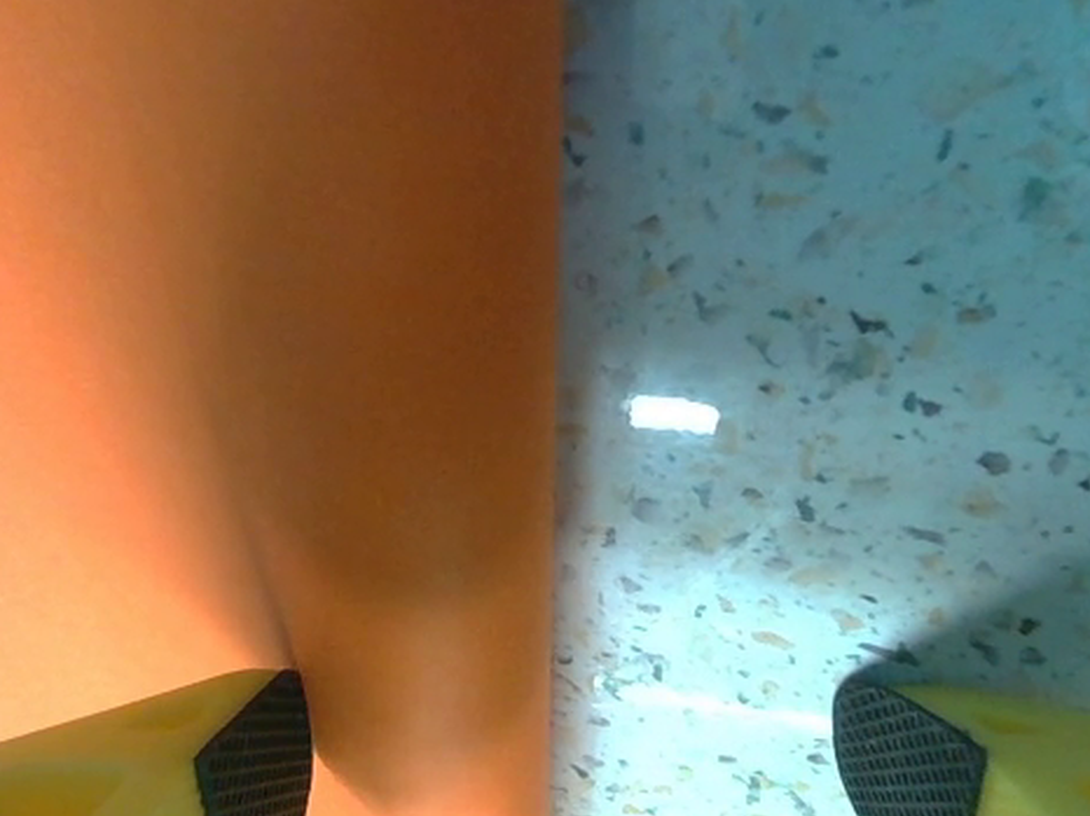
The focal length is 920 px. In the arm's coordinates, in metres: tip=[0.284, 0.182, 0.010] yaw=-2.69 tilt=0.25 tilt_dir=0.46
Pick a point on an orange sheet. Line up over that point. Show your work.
Orange sheet: at (190, 83)
Going straight down, the gripper lands at: (601, 679)
Error right in the picture ≈ -0.032 m
Error up in the picture ≈ 0.061 m
Picture right, in the arm's axes = (cos(yaw), sin(yaw)) = (cos(-2.69), sin(-2.69)) = (-0.900, -0.436)
Picture up, in the arm's axes = (-sin(yaw), cos(yaw)) = (0.436, -0.900)
Move = error right * picture right + error up * picture up = -0.032 * (-0.900, -0.436) + 0.061 * (0.436, -0.900) = (0.055, -0.041) m
New position = tip + move = (0.284, 0.182) + (0.055, -0.041) = (0.339, 0.141) m
Length of the move = sqrt(0.055^2 + (-0.041)^2) = 0.069 m
Lined up to begin with (within 0.02 m)? 0.069 >= 0.02, so no
